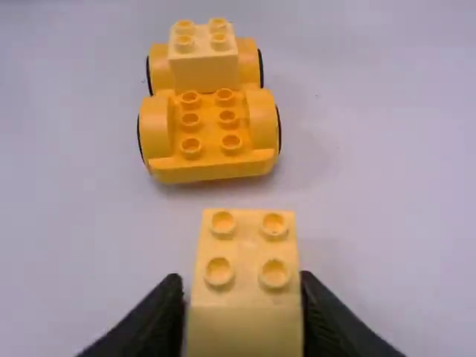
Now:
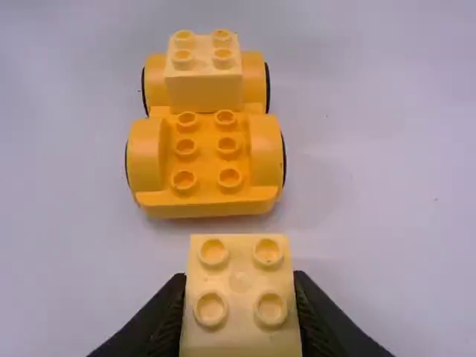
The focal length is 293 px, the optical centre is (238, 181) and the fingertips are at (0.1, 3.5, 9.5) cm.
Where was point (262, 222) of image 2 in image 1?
[262, 183]
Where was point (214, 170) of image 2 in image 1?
[217, 137]
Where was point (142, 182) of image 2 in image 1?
[154, 148]
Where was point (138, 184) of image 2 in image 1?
[150, 151]
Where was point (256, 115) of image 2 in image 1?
[251, 90]
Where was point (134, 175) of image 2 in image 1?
[147, 142]
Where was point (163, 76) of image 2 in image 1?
[167, 60]
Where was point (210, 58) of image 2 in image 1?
[208, 42]
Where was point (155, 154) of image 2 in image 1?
[165, 124]
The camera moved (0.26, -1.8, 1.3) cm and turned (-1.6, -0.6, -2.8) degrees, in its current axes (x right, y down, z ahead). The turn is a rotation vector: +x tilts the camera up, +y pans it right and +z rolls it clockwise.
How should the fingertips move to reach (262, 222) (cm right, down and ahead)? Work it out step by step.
In image 1: (262, 183)
Lens distortion: small
Without the rotation = (262, 183) rotated by (1.6, 0.6, 2.8) degrees = (265, 176)
Parallax in y = 176 - 222 = -46 px
Pixels from centre = 176 - 181 = -5 px
Depth = (focal length × move down - pixels from centre × move ahead) / parallax = (293 × (-1.8) - (-5) × 1.3) / (-46) = (-527.4 - (-6.5)) / (-46) = -520.9 / (-46) = 11.3 cm
Right of the camera = (x - centre x) × depth / focal length = (262 - 238) × 11.3 / 293 = 0.9 cm
Down from the camera = (y - centre y) × depth / focal length = (222 - 181) × 11.3 / 293 = 1.6 cm
Offset = (right, down, depth) - fingertips = (0.9, 1.6, 11.3) - (0.1, 3.5, 9.5) = (0.8, -1.9, 1.8) cm
Would the fingertips close on that exact spot? no
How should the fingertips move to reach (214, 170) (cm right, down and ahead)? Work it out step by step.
In image 1: (217, 137)
Lens distortion: small
Without the rotation = (217, 137) rotated by (1.6, 0.6, 2.8) degrees = (222, 128)
Parallax in y = 128 - 170 = -42 px
Pixels from centre = 128 - 181 = -53 px
Depth = (focal length × move down - pixels from centre × move ahead) / parallax = (293 × (-1.8) - (-53) × 1.3) / (-42) = (-527.4 - (-68.9)) / (-42) = -458.5 / (-42) = 10.9 cm
Right of the camera = (x - centre x) × depth / focal length = (214 - 238) × 10.9 / 293 = -0.9 cm
Down from the camera = (y - centre y) × depth / focal length = (170 - 181) × 10.9 / 293 = -0.4 cm
Offset = (right, down, depth) - fingertips = (-0.9, -0.4, 10.9) - (0.1, 3.5, 9.5) = (-1.0, -3.9, 1.4) cm
Would the fingertips close on that exact spot? no
